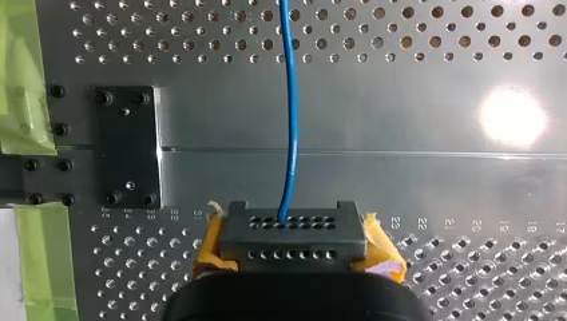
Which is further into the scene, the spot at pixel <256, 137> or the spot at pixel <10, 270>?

spot at pixel <10, 270>

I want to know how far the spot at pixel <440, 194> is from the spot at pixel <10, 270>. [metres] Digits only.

0.378

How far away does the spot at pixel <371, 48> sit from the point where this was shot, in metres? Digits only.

0.292

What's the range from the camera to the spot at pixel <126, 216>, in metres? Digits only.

0.341

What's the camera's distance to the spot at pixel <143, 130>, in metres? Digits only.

0.320

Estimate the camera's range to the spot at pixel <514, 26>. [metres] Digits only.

0.279

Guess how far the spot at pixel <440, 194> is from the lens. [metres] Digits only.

0.307

